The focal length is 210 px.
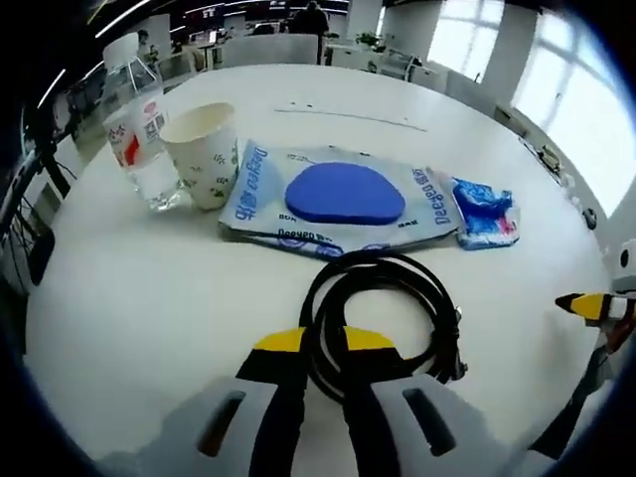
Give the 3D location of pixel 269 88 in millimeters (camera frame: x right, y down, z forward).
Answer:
(-129, -349, 394)

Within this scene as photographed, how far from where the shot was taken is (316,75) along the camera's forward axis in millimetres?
518

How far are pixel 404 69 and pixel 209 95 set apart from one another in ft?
10.078

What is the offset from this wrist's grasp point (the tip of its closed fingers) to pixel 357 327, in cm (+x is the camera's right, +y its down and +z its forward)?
(2.5, 1.1, 0.7)

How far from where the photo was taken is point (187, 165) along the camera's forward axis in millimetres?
123

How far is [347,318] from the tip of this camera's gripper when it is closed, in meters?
0.022

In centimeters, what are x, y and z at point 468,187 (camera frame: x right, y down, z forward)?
(19.5, -6.7, 23.1)

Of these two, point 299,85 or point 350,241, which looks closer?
point 350,241

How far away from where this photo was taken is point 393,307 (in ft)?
0.466

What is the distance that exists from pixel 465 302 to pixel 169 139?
272 mm

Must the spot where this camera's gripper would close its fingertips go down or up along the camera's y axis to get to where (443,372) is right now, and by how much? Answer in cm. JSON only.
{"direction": "down", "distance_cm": 4.0}

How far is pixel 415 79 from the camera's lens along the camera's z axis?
2.178 m

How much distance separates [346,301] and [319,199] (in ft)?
0.289

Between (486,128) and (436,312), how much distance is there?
0.807m

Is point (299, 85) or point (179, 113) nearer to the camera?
point (179, 113)

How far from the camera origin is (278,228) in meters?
0.158

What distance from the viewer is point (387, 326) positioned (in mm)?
134

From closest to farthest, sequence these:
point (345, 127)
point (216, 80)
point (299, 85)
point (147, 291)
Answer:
point (147, 291) < point (345, 127) < point (299, 85) < point (216, 80)

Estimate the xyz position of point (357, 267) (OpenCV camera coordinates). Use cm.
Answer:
(2.4, 2.2, 15.0)

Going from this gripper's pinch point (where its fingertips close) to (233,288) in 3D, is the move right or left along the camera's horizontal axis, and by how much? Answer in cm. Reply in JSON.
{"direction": "left", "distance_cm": 6.3}

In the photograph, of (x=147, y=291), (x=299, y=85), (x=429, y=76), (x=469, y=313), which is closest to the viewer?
(x=147, y=291)

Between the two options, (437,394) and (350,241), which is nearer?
(437,394)

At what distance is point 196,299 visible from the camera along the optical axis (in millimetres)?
128

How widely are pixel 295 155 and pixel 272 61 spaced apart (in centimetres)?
88.4

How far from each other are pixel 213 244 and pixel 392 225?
0.152m

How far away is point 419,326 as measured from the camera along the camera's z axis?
13.5 cm

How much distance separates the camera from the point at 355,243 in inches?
6.43
